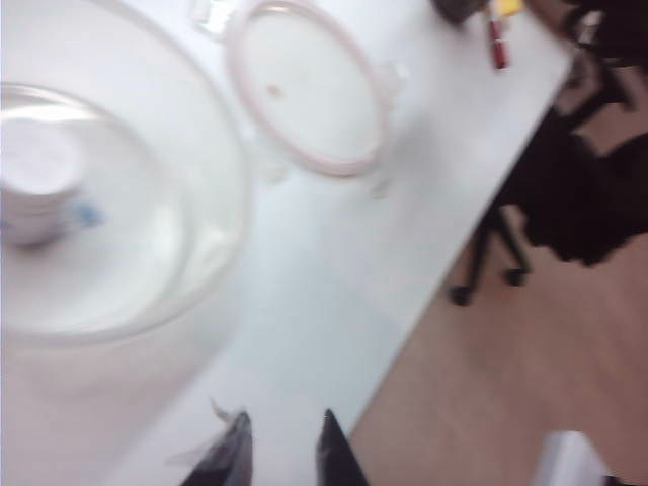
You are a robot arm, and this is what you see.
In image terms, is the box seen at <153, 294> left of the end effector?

Yep

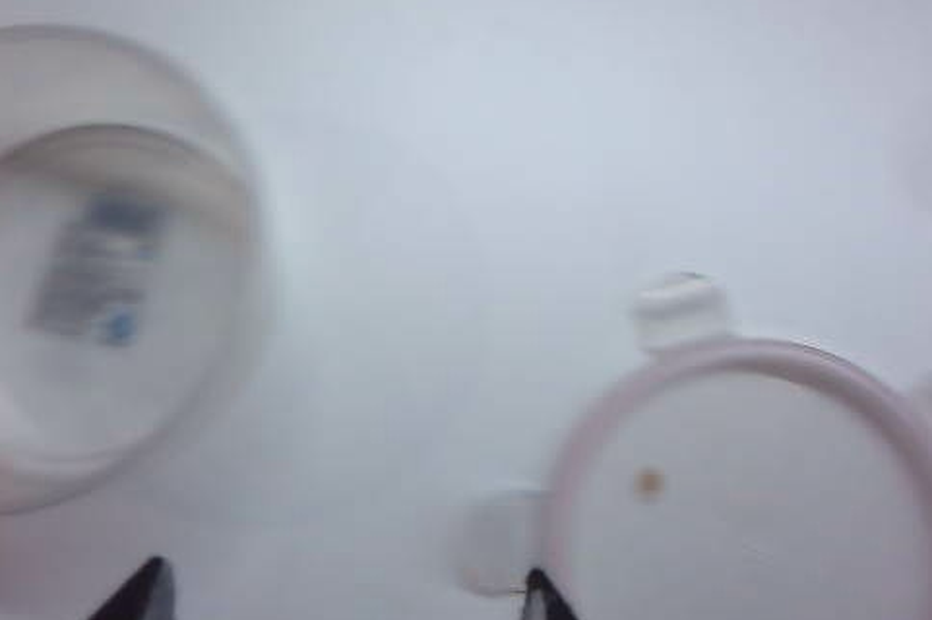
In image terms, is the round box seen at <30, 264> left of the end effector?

Yep

